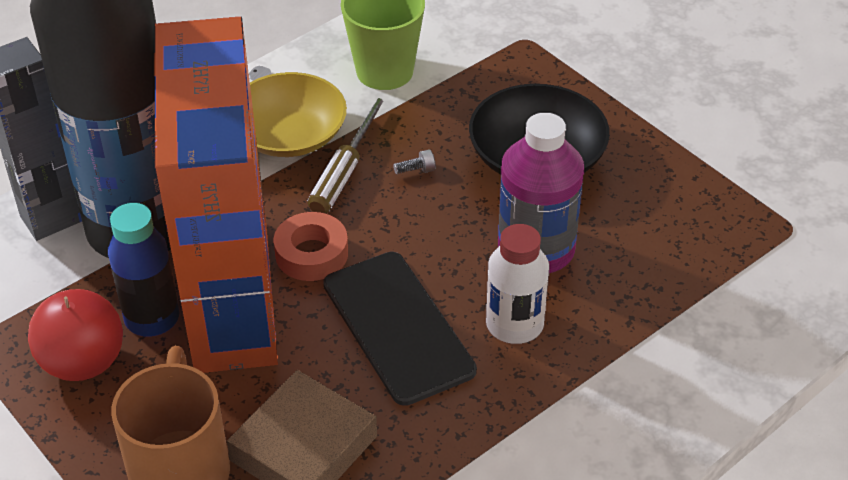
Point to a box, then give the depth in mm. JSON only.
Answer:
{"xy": [302, 433], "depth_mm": 1037}

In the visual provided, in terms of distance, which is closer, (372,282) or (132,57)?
(132,57)

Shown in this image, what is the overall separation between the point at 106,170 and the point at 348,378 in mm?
247

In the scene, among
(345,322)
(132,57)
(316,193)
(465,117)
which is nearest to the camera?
(132,57)

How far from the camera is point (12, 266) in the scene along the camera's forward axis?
118.9 centimetres

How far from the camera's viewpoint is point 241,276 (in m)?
1.036

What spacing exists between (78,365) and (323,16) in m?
1.946

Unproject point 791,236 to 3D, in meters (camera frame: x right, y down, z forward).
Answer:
(0.309, -0.003, 1.210)

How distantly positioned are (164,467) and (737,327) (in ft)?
1.518

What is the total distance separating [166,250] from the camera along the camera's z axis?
1094mm

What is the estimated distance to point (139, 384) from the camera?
101.3 cm

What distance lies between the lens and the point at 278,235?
1184mm

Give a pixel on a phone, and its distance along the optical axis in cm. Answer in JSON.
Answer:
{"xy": [399, 328], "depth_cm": 112.8}

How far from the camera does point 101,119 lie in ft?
3.533

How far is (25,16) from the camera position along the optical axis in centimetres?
293.6

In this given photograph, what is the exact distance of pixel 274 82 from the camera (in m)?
1.312

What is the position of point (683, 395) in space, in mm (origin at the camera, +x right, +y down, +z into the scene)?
(197, 118, 1095)

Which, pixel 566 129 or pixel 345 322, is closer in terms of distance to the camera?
pixel 345 322

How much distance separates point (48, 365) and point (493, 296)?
1.107ft
